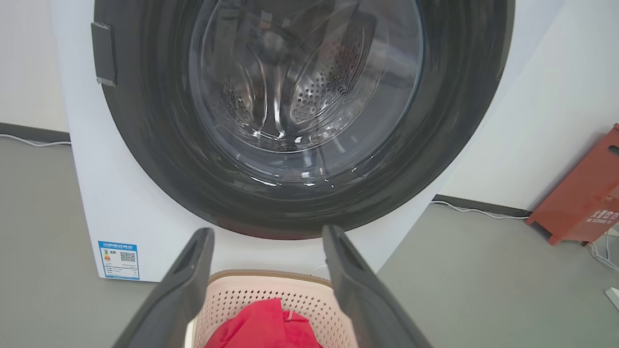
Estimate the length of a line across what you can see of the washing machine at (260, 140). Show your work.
Real span ≈ 57.0 cm
Endpoints: (71, 140), (468, 140)
Apparent span = 468 − 71 = 397 px
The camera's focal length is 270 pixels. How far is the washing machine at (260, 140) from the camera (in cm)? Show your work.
Depth = focal length × real span ÷ apparent span = 270 × 57.0 ÷ 397 = 38.8 cm
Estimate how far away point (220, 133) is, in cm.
40.8
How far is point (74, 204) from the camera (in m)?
0.739
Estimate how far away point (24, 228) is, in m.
0.643
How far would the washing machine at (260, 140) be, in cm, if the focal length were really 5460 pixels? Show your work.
Depth = focal length × real span ÷ apparent span = 5460 × 57.0 ÷ 397 = 783.9 cm
